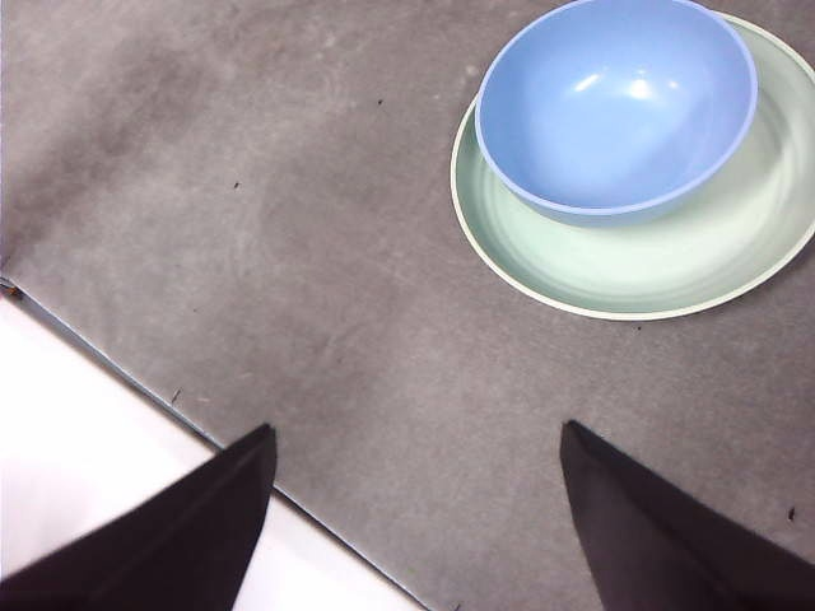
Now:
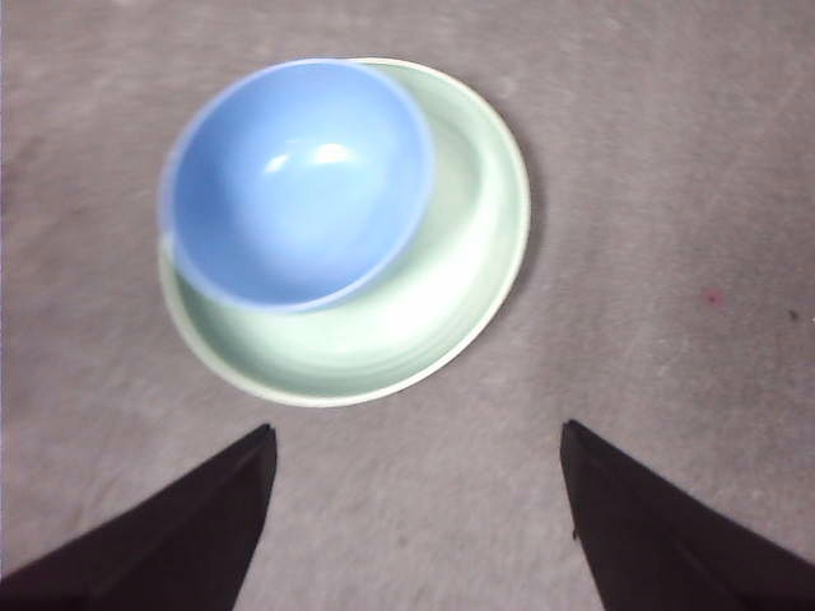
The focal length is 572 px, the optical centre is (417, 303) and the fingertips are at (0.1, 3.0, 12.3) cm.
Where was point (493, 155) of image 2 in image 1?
[803, 129]
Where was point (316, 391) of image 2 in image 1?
[557, 297]
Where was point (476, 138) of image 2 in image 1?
[790, 108]
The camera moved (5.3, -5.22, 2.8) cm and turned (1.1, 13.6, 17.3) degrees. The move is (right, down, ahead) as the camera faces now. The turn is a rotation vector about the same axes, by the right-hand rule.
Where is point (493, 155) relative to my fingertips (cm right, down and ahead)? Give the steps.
Same point in image 1: (803, 129)
Lens distortion: small
Without the rotation = (803, 129) rotated by (-1.1, -13.6, -17.3) degrees = (573, 83)
Shift in x = 573 − 493 = 80 px
Pixels from centre = 573 − 417 = 156 px
Depth = (focal length × move right − pixels from centre × move ahead) ÷ shift = (572 × 5.3 − 156 × 2.8) ÷ 80 = (3031.6 − 436.8) ÷ 80 = 2594.8 ÷ 80 = 32.4 cm
Right of the camera = (x − centre x) × depth ÷ focal length = (493 − 417) × 32.4 ÷ 572 = 4.3 cm
Down from the camera = (y − centre y) × depth ÷ focal length = (155 − 303) × 32.4 ÷ 572 = -8.4 cm
Offset = (right, down, depth) − fingertips = (4.3, -8.4, 32.4) − (0.1, 3.0, 12.3) = (4.2, -11.4, 20.1) cm
Is that point where the fingertips would close? no
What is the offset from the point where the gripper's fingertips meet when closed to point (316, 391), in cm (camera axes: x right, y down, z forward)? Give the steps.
Same point in image 1: (557, 297)
Lens distortion: small
Without the rotation = (557, 297) rotated by (-1.1, -13.6, -17.3) degrees = (414, 288)
Shift in y = 288 − 391 = -103 px
Pixels from centre = 288 − 303 = -15 px
Depth = (focal length × move down − pixels from centre × move ahead) ÷ shift = (572 × (-5.22) − (-15) × 2.8) ÷ (-103) = (-2985.84 − (-42)) ÷ (-103) = -2943.84 ÷ (-103) = 28.6 cm
Right of the camera = (x − centre x) × depth ÷ focal length = (316 − 417) × 28.6 ÷ 572 = -5.1 cm
Down from the camera = (y − centre y) × depth ÷ focal length = (391 − 303) × 28.6 ÷ 572 = 4.4 cm
Offset = (right, down, depth) − fingertips = (-5.1, 4.4, 28.6) − (0.1, 3.0, 12.3) = (-5.2, 1.4, 16.3) cm
Is that point where the fingertips would close? no
